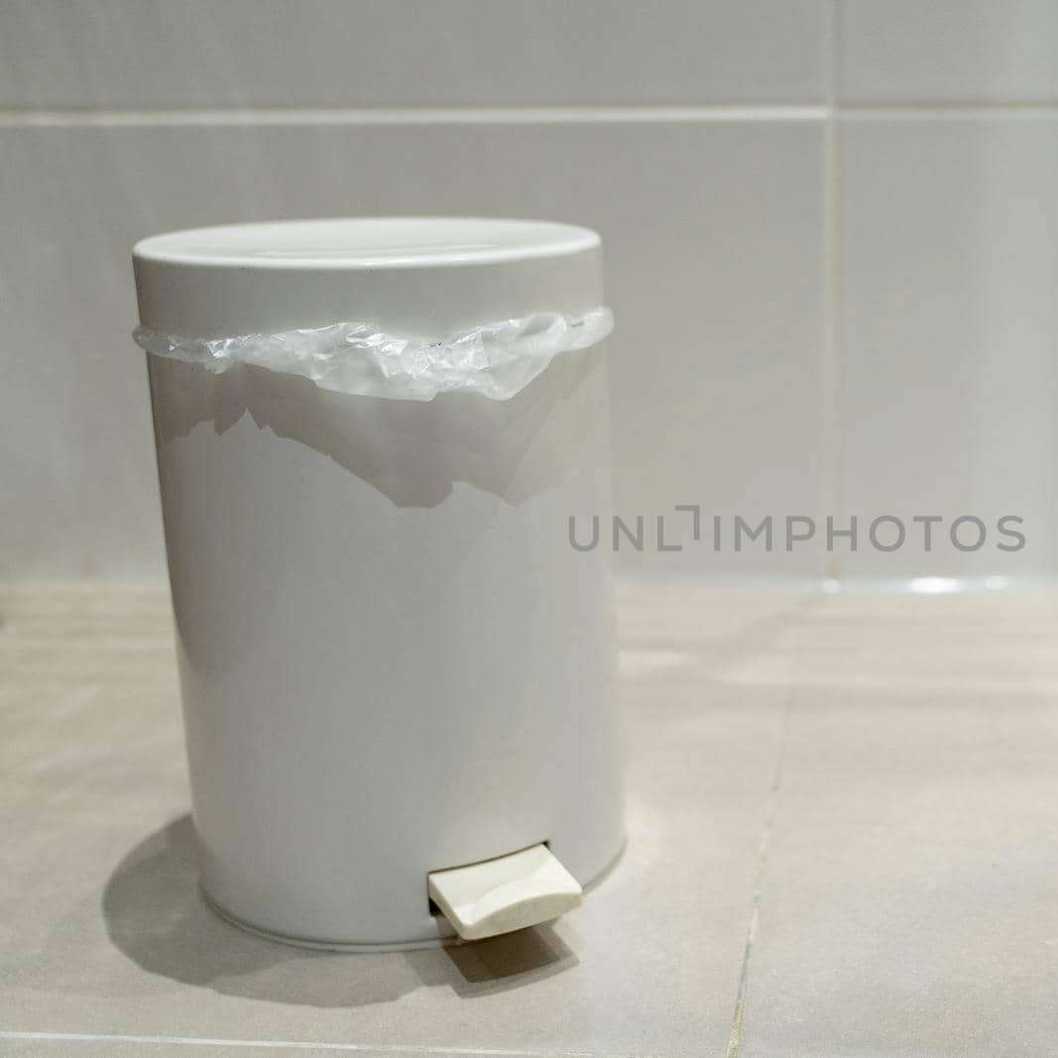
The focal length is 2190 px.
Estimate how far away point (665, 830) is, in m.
0.96
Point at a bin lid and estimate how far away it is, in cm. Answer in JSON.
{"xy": [364, 275], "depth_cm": 79.1}
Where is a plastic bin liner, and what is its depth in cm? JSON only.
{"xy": [399, 354], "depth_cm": 79.8}
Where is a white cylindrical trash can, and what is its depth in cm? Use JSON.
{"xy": [388, 568], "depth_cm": 81.8}
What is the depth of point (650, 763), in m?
1.03
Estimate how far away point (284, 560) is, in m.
0.82
